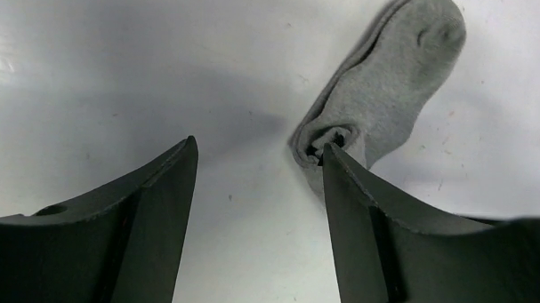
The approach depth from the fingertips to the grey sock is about 56 mm.
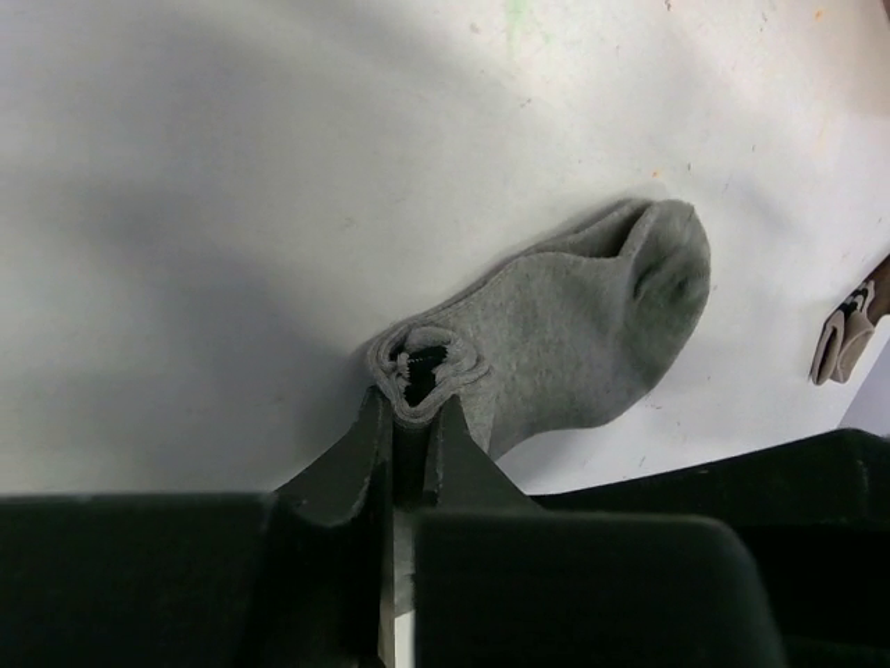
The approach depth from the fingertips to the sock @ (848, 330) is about 189 mm.
